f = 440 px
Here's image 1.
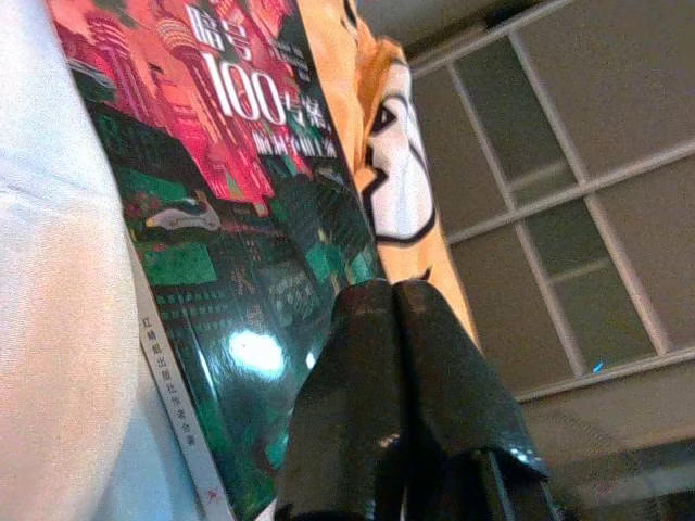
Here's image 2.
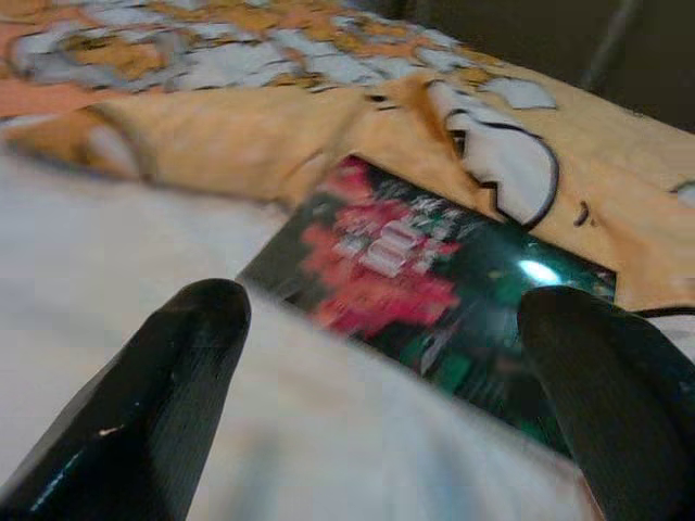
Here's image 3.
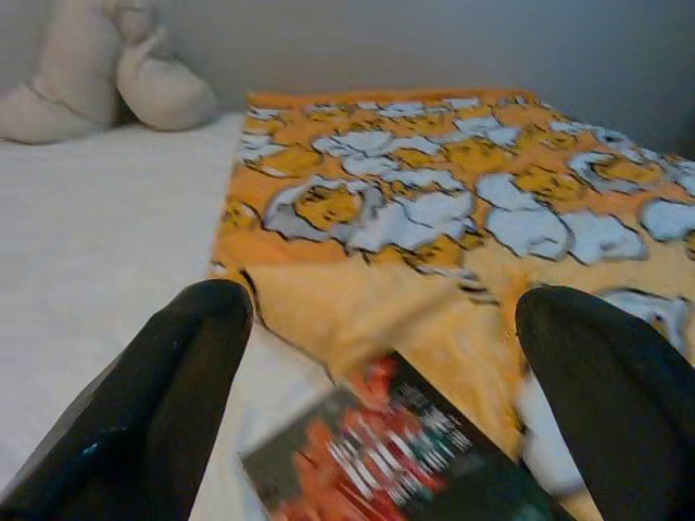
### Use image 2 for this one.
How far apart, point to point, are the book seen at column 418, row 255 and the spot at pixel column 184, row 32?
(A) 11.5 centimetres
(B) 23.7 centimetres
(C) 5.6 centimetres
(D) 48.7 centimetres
(D)

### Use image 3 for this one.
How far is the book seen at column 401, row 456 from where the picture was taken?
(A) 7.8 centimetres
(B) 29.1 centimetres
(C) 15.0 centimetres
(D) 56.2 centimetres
(B)

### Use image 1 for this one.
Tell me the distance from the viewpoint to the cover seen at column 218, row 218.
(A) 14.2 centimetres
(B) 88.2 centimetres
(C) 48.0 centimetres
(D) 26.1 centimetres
(A)

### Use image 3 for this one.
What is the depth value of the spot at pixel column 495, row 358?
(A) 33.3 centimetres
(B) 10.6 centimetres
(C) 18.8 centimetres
(A)

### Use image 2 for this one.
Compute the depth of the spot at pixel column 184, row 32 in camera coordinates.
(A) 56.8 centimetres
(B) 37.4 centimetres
(A)

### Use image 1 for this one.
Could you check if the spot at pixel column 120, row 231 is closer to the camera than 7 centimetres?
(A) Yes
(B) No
(B)

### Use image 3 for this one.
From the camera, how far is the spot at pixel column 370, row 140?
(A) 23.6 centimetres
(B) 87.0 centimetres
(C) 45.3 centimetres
(B)

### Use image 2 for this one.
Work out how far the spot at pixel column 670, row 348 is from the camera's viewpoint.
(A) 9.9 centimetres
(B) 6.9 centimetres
(B)

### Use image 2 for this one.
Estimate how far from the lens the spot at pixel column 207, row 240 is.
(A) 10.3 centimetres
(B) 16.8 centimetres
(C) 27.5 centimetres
(C)

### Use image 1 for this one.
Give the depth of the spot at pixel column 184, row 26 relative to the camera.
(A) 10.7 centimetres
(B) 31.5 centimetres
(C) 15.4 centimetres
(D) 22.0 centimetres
(C)

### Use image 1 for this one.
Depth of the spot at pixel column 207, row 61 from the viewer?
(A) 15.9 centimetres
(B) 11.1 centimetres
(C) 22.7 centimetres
(A)

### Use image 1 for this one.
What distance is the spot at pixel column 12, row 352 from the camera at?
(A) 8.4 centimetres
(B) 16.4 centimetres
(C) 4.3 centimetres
(A)

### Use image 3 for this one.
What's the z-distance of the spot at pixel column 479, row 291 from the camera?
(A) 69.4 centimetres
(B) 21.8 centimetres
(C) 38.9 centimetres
(C)

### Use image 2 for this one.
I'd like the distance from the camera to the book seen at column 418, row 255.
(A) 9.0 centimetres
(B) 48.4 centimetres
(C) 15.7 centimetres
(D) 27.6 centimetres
(D)

